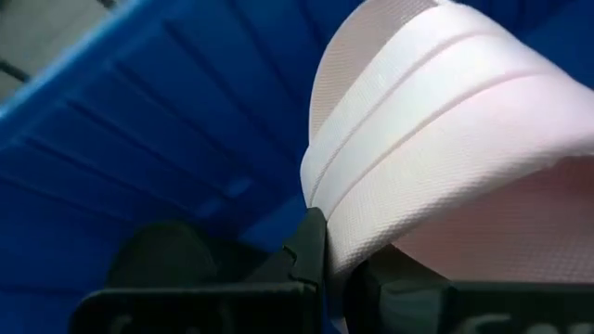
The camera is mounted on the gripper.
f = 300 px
> The point at (258, 86) from the point at (453, 181), distance? Report lengths in cm.
14.5
> hey which is further back, the point at (135, 271) or the point at (59, 76)
point at (135, 271)
> depth of the point at (102, 139)
Report lengths in cm.
16.8
> The point at (451, 188) to the point at (102, 139), how far? Report lengths in cm.
17.8
> Is the point at (451, 188) less than 14 centimetres away from where the picture was taken? (Y/N)
Y
> What's the depth of the point at (258, 86) in this frame? Report lengths in cm.
18.6
> What is the distance between the point at (135, 271) and the point at (167, 171), measured point to point? Report lengths in cm.
6.9
> camera to the point at (453, 181) distance pls
Report lengths in cm.
6.5
